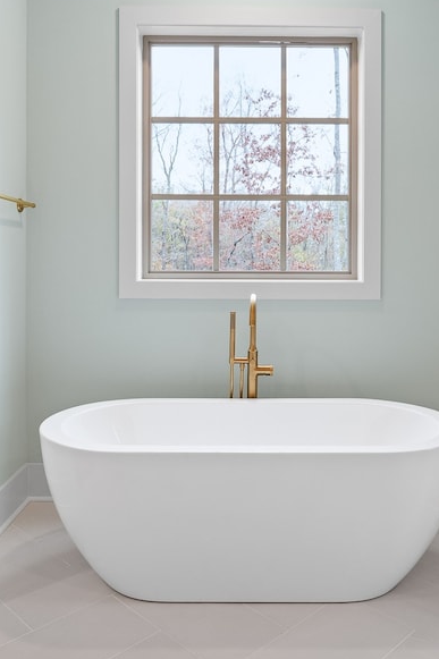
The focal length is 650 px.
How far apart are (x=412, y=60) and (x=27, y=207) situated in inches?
70.7

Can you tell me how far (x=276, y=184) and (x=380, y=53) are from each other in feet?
2.43

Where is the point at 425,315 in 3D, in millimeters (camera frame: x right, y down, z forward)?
(932, -63, 2902)

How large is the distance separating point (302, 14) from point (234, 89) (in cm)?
45

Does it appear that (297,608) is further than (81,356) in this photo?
No

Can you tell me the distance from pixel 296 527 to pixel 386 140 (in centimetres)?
172

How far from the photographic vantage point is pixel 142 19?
276 cm

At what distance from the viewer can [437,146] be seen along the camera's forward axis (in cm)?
282

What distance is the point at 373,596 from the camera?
2.16m

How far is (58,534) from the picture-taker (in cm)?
269

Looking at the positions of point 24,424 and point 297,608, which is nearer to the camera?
point 297,608

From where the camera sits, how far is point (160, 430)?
2745 millimetres

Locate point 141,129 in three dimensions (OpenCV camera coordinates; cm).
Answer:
(-36, -93, 296)

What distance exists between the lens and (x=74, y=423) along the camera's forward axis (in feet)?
7.96

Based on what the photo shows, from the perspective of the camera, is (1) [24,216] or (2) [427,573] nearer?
(2) [427,573]

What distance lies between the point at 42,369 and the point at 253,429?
1.00m

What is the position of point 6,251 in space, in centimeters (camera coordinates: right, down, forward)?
(-88, -33, 271)

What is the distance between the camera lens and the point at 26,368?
301 cm

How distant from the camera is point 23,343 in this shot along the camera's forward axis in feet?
9.70

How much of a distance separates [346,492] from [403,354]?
111 cm

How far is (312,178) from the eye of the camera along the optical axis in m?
2.97
